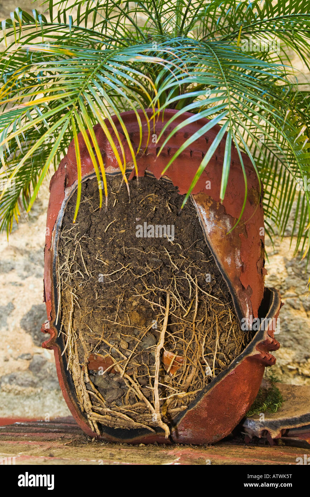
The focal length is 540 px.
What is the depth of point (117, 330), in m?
0.648
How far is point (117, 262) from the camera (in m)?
0.648
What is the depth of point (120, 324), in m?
0.645
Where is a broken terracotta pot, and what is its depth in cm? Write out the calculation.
Pixel: (224, 251)
Opposite edges: (149, 112), (211, 440)
Span in the image = √((211 − 149)² + (440 − 112)²) = 334 px
Physical span ≈ 41.0 cm
Distance from the camera = focal length × physical span / span in the image = 540 × 41.0 / 334 = 66.3 cm
